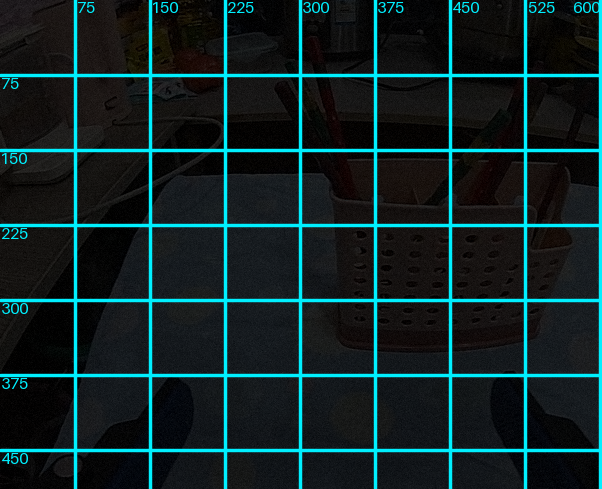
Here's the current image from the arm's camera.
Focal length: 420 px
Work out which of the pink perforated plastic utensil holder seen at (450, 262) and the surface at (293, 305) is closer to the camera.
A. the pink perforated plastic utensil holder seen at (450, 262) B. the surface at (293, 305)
A.
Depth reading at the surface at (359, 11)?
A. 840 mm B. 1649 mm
A.
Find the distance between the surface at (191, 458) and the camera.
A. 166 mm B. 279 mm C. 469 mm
B.
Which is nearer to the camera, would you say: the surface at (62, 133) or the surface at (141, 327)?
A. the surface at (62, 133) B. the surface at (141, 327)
B.
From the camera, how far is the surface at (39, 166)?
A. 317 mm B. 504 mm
B.
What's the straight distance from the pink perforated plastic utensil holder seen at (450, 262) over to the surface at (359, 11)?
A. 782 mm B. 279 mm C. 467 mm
A.
